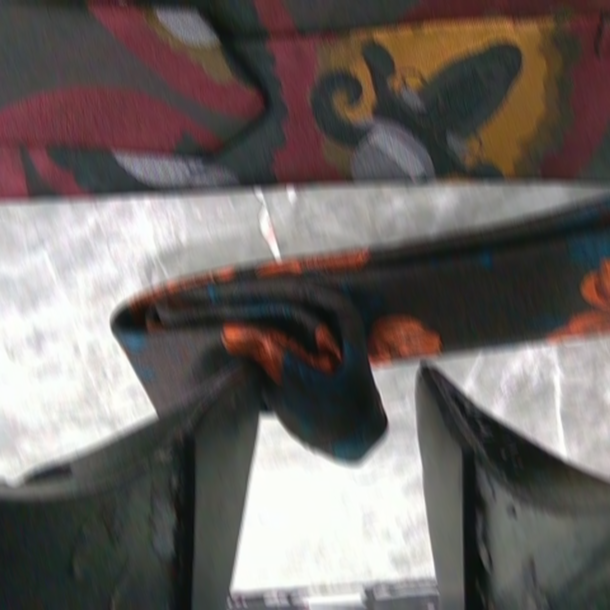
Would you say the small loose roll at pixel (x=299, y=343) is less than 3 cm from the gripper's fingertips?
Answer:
yep
